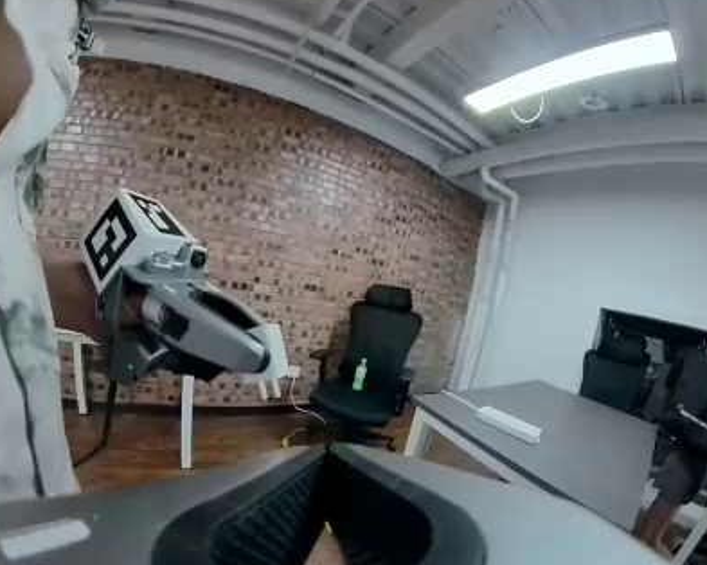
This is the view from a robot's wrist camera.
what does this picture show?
an office-like room with a brick wall, desks and black chairs, seen from a gripper's camera while someone holds up a grey device with black-and-white markers on it.
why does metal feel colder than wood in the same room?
metal conducts heat away from your skin faster than wood does.
depth of the brick wall at (290, 222)
In metres, please. Roughly is fine.
approx. 1.8 m
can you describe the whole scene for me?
it's a wide, curved view of a room with a patterned brick wall, a plain pale wall and exposed pipes along the ceiling. a black office chair with a green bottle on its seat stands by the bricks, and a grey-topped table with a white strip on it is to the right. a person on the left holds a grey gripper-like device with a marker cube, and part of another person shows at the right edge.
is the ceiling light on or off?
it's on
